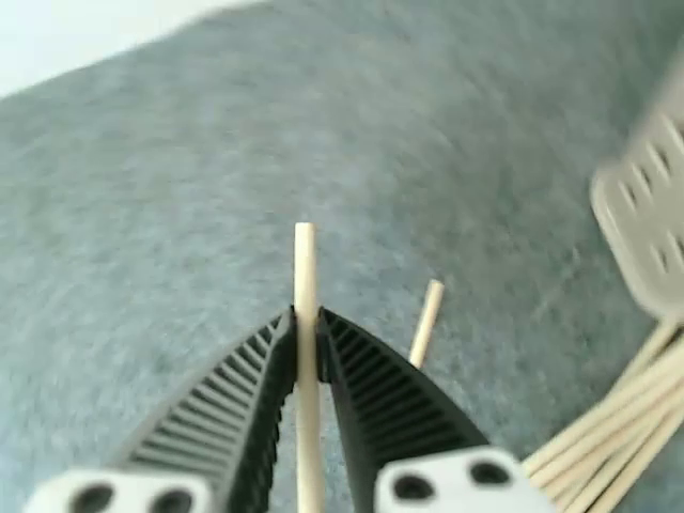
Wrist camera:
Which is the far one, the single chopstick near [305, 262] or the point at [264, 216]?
point at [264, 216]
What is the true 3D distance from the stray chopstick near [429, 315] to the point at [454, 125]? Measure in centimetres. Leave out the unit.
9.5
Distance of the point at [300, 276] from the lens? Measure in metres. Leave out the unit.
0.138
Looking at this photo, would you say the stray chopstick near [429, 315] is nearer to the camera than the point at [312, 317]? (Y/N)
N
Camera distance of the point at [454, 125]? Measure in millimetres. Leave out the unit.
239
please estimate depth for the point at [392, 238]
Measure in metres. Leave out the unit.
0.234
